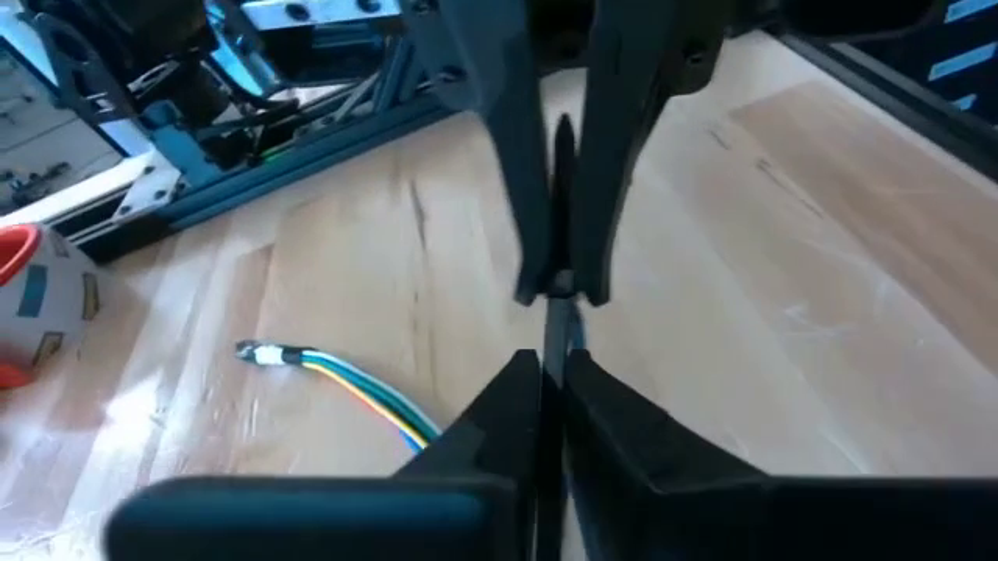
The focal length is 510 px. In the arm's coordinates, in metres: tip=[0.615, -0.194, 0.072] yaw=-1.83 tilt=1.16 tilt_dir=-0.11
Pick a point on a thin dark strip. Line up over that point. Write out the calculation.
Thin dark strip: pixel (557, 318)
Spot straight below the gripper: (549, 372)
Gap right in the image ≈ 0.006 m
Gap up in the image ≈ 0.001 m
Image right, in the arm's axes = (cos(yaw), sin(yaw)) = (cos(-1.83), sin(-1.83)) = (-0.256, -0.967)
Image up, in the arm's axes = (-sin(yaw), cos(yaw)) = (0.967, -0.256)
Move = gap right × image right + gap up × image up = 0.006 × (-0.256, -0.967) + 0.001 × (0.967, -0.256) = (-0.001, -0.006) m
Goal = tip + move = (0.615, -0.194) + (-0.001, -0.006) = (0.614, -0.200) m
Distance to move = √((-0.001)² + (-0.006)²) = 0.006 m
Lined up to begin with (within 0.02 m)? 0.006 < 0.02, so yes
